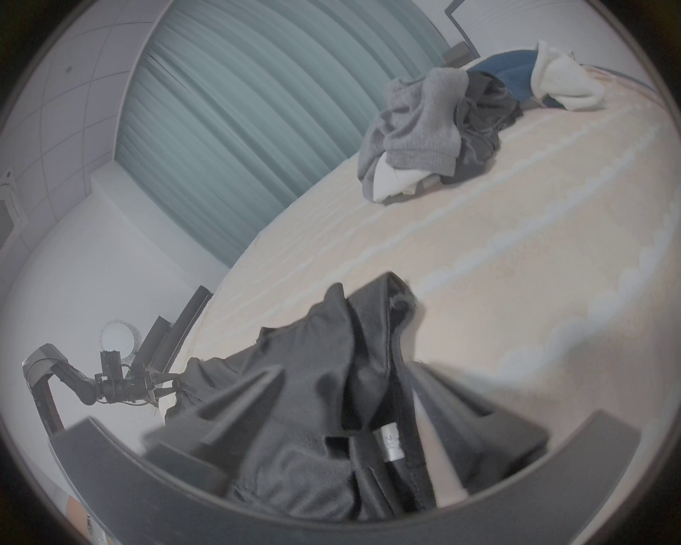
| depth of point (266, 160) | 1375 millimeters. |
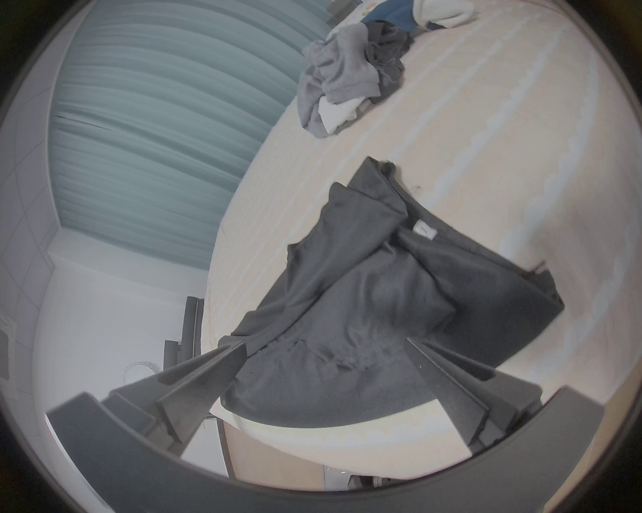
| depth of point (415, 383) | 105 millimeters. |
